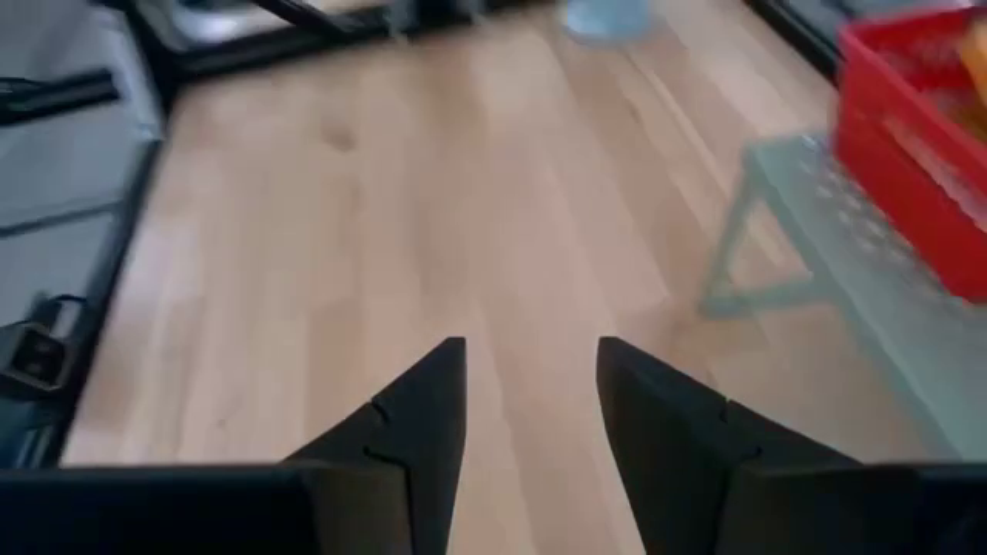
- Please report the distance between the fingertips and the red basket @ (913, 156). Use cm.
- Approx. 17.2 cm
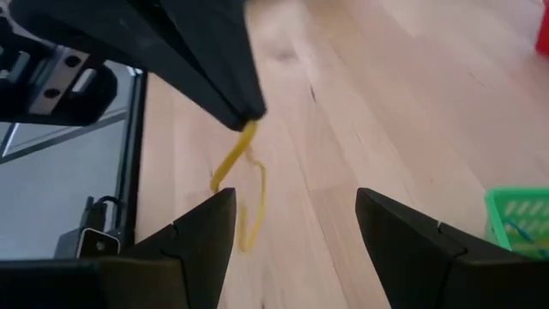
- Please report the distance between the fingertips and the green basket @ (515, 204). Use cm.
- Approx. 15.8 cm
